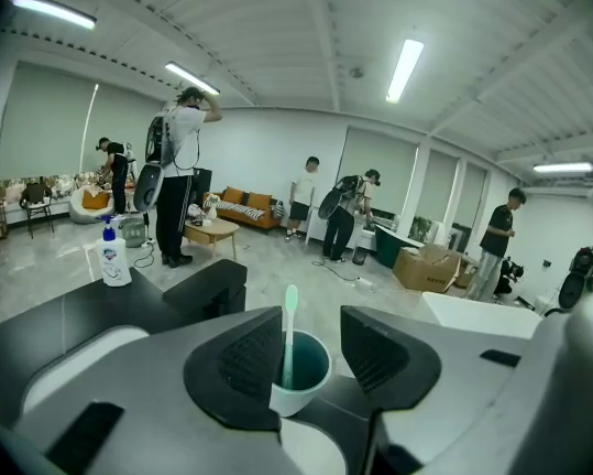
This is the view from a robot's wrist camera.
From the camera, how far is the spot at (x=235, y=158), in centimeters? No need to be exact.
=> 365 cm
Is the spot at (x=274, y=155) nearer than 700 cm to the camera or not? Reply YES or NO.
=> YES
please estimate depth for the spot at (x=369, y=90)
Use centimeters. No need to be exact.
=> 200 cm
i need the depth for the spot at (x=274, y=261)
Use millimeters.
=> 2230 mm
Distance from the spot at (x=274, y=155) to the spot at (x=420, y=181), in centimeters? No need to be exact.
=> 317 cm
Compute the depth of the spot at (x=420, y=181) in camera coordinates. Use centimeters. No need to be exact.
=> 272 cm
